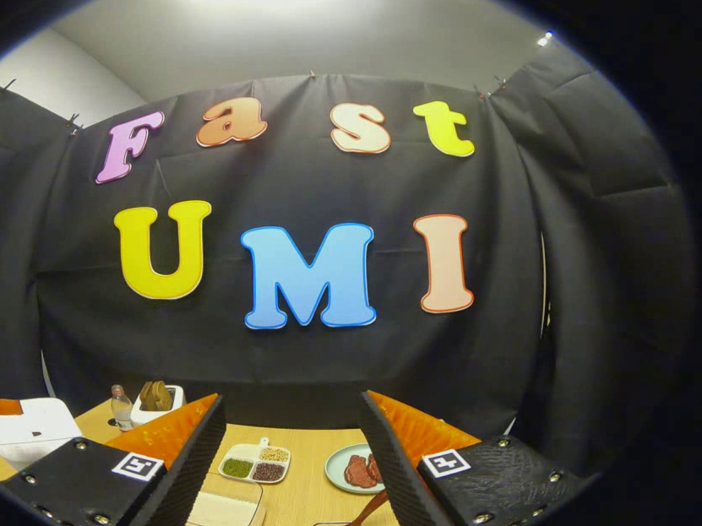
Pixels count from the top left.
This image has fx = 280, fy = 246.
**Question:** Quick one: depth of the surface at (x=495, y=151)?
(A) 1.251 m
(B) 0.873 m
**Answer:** (B)

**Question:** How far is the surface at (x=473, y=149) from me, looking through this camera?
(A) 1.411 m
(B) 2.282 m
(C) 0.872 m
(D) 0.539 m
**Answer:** (C)

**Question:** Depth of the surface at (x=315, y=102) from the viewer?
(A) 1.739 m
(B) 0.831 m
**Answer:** (B)

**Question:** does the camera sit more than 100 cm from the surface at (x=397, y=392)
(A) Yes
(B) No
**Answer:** (B)

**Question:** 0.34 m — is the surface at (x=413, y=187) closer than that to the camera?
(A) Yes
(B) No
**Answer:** (B)

